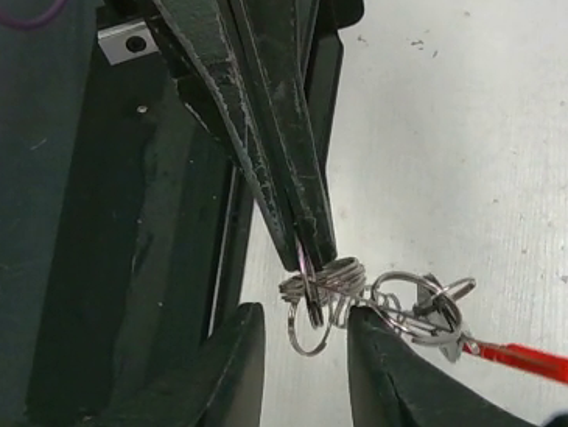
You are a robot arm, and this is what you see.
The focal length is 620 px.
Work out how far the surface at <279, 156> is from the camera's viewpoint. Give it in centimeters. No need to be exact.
About 13 cm
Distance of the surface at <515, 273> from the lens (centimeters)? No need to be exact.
About 40 cm
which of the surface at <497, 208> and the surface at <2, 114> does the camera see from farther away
The surface at <2, 114>
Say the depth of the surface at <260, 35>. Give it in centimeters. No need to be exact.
About 13 cm
